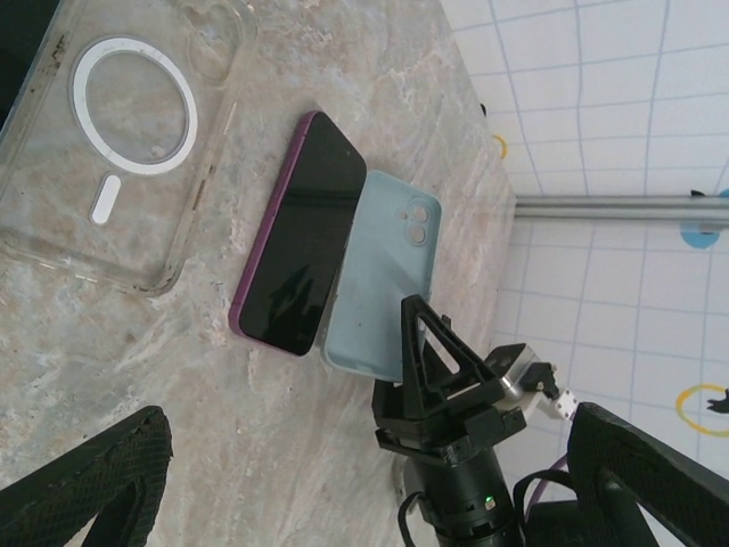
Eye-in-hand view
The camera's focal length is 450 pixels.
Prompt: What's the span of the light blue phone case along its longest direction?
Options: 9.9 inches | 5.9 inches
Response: 5.9 inches

